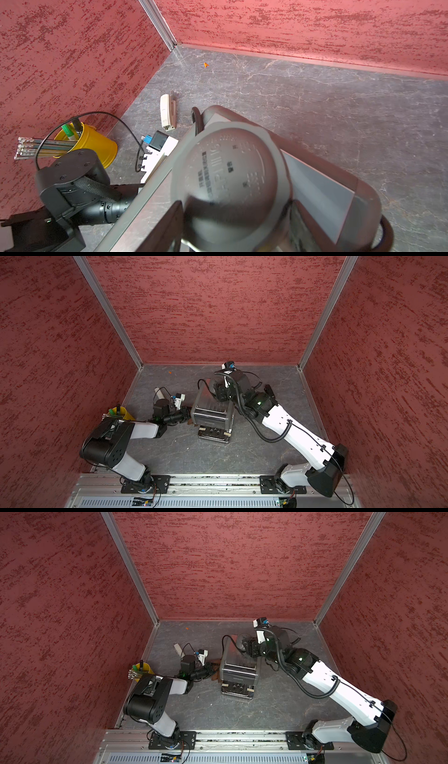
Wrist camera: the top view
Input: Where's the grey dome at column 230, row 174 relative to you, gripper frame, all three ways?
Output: 0.1 inches left, 0.8 inches up, 0.2 inches forward
